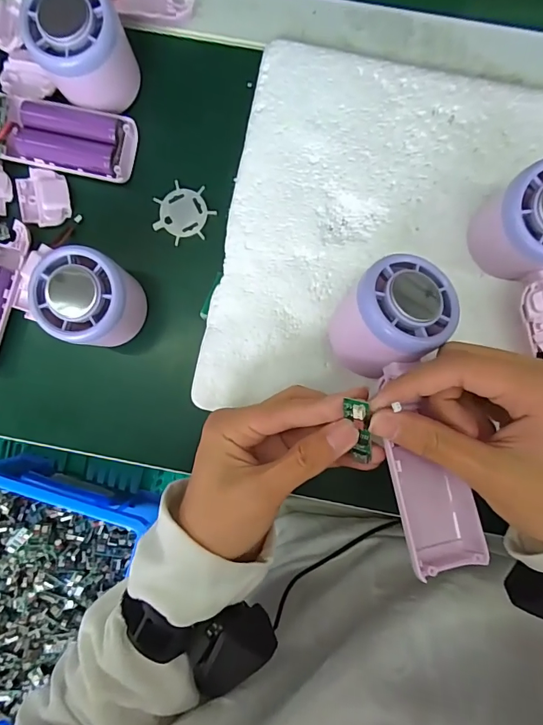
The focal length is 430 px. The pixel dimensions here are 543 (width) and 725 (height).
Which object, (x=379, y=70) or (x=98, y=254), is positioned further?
(x=379, y=70)

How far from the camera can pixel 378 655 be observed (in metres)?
0.250

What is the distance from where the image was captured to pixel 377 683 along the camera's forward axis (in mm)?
229

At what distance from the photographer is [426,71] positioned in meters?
0.294

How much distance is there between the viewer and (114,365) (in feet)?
1.046

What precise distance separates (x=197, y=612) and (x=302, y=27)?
38.2 centimetres

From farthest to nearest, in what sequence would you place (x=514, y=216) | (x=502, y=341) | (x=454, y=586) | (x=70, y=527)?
(x=70, y=527) > (x=454, y=586) > (x=502, y=341) > (x=514, y=216)

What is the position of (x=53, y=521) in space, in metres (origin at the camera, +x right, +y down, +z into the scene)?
(-0.279, 0.204, 0.541)

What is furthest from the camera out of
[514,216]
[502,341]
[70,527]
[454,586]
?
[70,527]

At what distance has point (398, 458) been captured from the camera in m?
0.226

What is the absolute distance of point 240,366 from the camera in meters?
0.292

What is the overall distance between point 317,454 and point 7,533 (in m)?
0.496

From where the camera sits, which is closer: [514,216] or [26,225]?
[514,216]

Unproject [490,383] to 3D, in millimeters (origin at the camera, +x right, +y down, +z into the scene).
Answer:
(102, 10, 202)

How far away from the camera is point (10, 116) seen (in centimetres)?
29.1

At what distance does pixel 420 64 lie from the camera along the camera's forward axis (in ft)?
1.000

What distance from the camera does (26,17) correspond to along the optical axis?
0.257 m

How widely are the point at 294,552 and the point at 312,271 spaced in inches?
10.47

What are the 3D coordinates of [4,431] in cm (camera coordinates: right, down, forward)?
(-19.1, 5.0, 30.5)

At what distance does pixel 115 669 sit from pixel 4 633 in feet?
1.294

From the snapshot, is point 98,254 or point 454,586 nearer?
point 98,254

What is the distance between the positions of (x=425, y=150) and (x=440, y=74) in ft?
0.163

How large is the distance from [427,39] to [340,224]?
0.139 m
